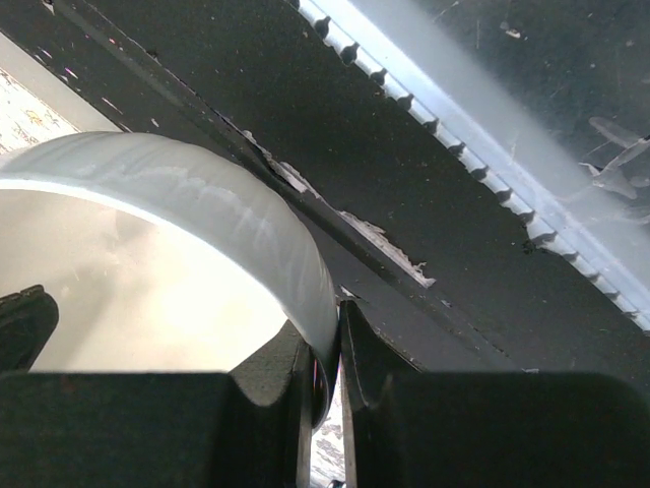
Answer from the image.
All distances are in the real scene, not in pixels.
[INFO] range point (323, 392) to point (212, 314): 74 millimeters.
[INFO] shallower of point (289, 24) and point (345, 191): Point (289, 24).
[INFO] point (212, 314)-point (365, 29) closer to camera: Point (365, 29).
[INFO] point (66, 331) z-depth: 158 millimeters.
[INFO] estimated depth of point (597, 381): 34 millimeters.
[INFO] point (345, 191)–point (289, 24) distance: 62 millimeters.
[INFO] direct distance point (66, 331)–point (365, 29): 143 millimeters.
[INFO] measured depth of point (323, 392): 112 millimeters.
